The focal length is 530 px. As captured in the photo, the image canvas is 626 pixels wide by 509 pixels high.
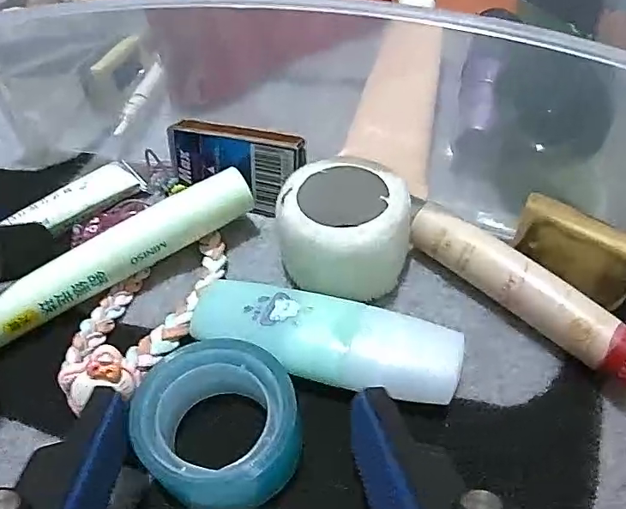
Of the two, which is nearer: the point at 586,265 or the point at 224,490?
the point at 224,490

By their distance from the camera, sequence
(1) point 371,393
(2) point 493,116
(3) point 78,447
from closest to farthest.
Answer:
(3) point 78,447, (1) point 371,393, (2) point 493,116

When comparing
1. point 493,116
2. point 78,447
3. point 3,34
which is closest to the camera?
point 78,447

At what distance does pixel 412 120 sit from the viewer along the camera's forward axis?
14.4 centimetres

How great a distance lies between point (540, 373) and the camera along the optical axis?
0.133 m

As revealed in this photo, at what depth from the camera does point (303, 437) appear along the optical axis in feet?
0.408

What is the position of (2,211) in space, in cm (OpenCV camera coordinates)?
(-12.9, -1.9, 19.4)

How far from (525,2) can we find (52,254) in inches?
9.84

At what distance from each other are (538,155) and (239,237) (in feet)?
0.319

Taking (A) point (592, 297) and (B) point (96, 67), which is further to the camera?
(B) point (96, 67)

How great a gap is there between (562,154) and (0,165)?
0.231 meters

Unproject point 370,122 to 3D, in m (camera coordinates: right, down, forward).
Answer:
(0.017, -0.038, 0.151)

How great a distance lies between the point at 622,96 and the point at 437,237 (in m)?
0.067

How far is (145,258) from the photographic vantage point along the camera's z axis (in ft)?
0.506

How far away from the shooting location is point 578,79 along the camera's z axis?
0.114 meters

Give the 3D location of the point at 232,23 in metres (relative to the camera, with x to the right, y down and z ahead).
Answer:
(-0.021, -0.065, 0.139)

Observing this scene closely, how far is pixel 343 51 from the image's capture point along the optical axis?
0.135m

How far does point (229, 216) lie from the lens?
0.537 feet

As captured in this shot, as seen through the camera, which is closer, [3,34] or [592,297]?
[592,297]

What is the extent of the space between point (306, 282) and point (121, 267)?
5.5 cm

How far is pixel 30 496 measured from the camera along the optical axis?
0.071m

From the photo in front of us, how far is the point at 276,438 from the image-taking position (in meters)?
0.109

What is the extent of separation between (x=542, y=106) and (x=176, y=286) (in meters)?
0.119
